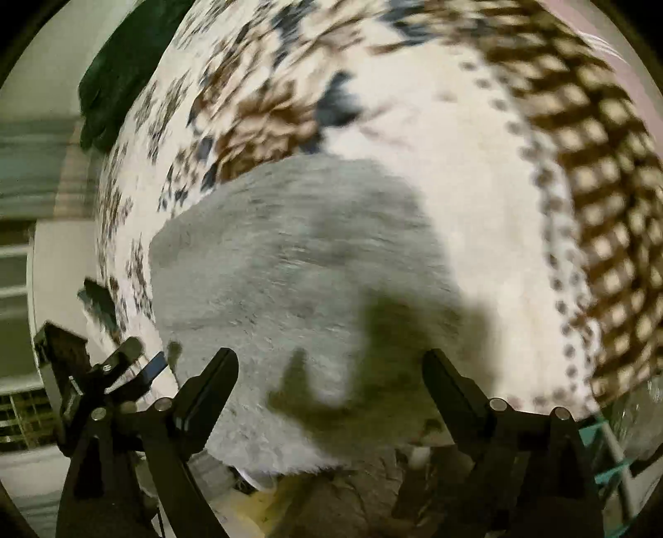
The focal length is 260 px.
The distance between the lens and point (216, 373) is 9 centimeters.
